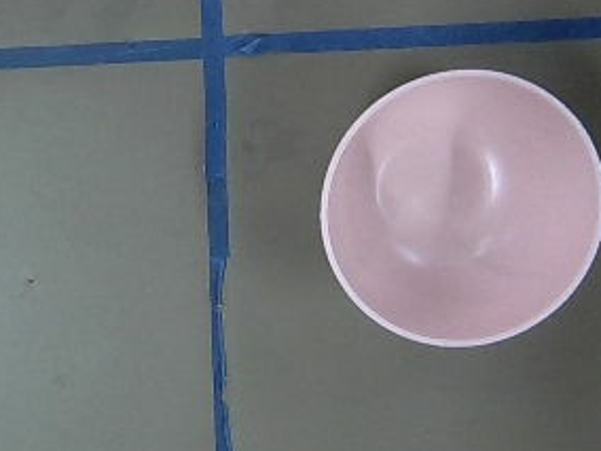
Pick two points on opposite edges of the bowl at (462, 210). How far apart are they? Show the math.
Actual span: about 12.2 cm
Edges: (462, 70), (462, 346)
Span in pixels = 346 - 70 = 276 px
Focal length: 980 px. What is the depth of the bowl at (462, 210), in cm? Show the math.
Distance = focal length * actual span / span in pixels = 980 * 12.2 / 276 = 43.3 cm
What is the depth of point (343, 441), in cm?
48.6
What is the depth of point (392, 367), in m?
0.480
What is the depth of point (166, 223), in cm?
46.9
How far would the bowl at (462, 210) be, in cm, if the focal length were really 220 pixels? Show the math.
Distance = focal length * actual span / span in pixels = 220 * 12.2 / 276 = 9.7 cm
